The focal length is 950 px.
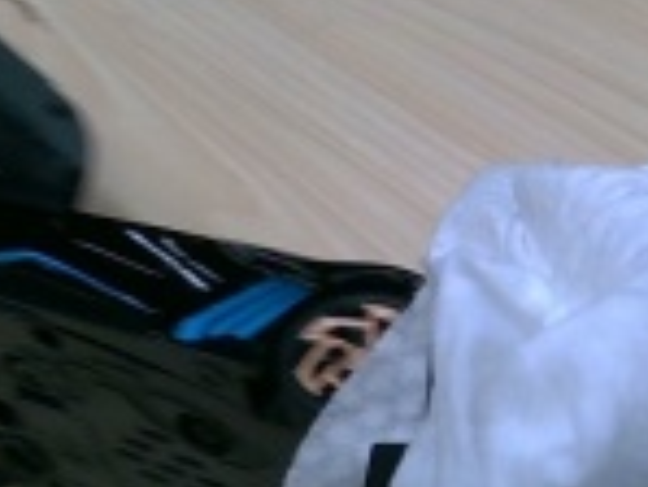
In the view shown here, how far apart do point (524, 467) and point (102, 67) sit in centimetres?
26.9

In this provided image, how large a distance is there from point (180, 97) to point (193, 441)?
18.2cm

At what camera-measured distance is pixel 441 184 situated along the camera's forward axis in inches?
9.97

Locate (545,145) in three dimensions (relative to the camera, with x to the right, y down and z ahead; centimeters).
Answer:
(6.2, -2.7, 26.2)

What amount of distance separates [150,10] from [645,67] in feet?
0.557

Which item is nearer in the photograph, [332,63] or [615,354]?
[615,354]

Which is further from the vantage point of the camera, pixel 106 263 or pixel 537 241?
pixel 106 263

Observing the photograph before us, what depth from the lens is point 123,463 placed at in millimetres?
154

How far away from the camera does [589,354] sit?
72 mm

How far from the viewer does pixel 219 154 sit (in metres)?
0.273

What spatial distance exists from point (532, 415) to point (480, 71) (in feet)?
0.770

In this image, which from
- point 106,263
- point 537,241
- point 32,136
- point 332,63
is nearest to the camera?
point 537,241

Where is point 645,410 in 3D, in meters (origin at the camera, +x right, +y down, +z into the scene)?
(0.024, 0.013, 0.068)

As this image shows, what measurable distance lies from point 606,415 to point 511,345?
13mm

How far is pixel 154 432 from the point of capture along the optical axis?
136mm

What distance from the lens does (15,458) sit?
0.174 metres

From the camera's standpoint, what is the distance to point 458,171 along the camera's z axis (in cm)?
25.7

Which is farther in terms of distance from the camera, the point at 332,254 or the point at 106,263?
the point at 332,254

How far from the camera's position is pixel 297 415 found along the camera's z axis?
0.341ft

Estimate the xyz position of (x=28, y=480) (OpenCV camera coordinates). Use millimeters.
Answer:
(-53, 44, 179)

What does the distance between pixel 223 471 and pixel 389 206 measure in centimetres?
12.5

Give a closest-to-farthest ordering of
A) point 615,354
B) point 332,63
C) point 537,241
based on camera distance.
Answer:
point 615,354
point 537,241
point 332,63

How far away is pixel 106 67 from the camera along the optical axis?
31.5 centimetres
